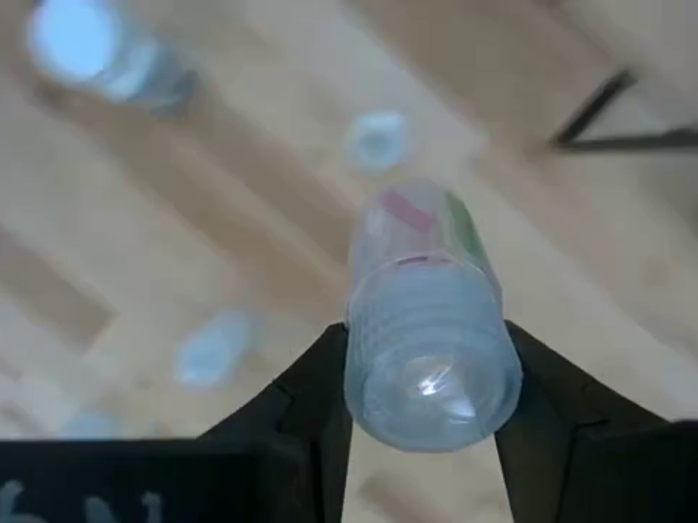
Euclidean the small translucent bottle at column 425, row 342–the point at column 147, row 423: 35.9 centimeters
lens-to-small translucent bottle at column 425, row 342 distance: 7.9 centimeters
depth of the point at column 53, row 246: 34.4 centimeters
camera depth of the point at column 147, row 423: 37.4 centimeters
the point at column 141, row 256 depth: 34.1 centimeters
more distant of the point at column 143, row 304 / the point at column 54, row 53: the point at column 143, row 304
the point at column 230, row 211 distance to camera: 32.8 centimeters
